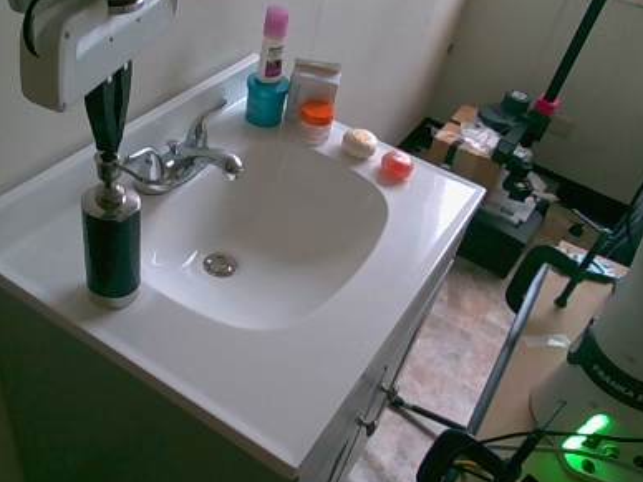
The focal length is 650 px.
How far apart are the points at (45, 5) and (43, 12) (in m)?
0.005
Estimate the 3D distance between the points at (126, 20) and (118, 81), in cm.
6.0
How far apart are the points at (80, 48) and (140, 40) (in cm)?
9.2
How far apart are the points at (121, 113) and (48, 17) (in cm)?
15.8
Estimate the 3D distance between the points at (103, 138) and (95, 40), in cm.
12.5
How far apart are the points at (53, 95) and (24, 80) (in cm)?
2.7
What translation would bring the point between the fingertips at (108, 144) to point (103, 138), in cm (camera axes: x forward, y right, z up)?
-1.7, -0.1, 0.4
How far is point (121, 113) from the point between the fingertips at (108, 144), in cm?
4.0
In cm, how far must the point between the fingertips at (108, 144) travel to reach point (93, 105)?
5.6
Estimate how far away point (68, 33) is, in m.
0.490
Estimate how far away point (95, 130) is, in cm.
63.5
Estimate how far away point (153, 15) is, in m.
0.603
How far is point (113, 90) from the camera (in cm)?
60.1
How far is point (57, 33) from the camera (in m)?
0.481
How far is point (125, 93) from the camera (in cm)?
62.4
